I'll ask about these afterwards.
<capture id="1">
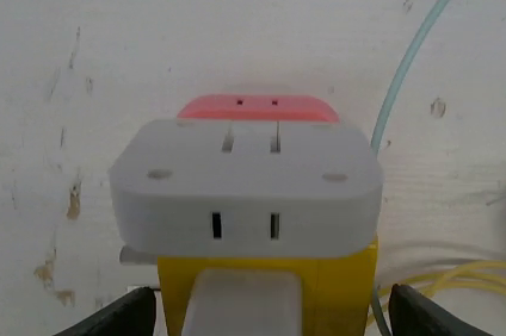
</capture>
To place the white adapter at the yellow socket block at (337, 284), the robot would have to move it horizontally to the right in the image.
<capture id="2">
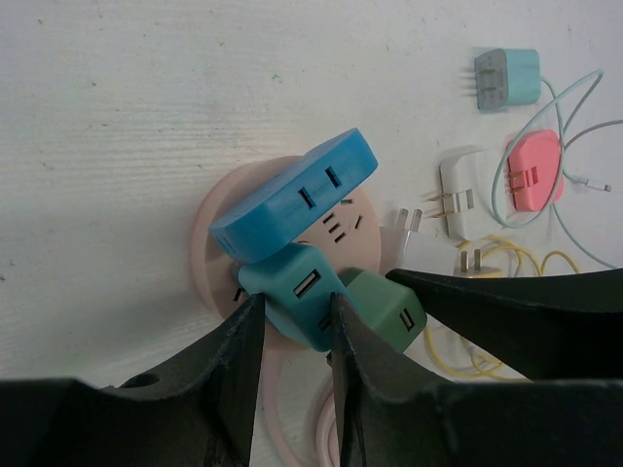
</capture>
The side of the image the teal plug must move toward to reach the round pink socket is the left.
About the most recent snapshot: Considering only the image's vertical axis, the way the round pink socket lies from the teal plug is down.
